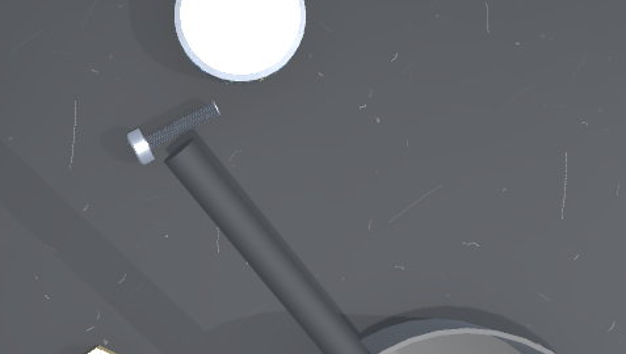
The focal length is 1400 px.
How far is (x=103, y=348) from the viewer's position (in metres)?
0.92

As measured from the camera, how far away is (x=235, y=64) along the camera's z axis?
901 mm

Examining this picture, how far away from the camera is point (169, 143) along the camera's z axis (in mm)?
932

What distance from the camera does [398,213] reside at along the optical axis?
94.2 centimetres

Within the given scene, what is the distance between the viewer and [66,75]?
0.93 m

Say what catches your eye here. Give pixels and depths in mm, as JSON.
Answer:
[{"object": "bolt", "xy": [168, 133], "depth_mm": 916}, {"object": "can", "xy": [239, 17], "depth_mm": 902}]

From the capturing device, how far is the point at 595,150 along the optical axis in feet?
3.13

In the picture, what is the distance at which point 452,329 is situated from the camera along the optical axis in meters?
0.83
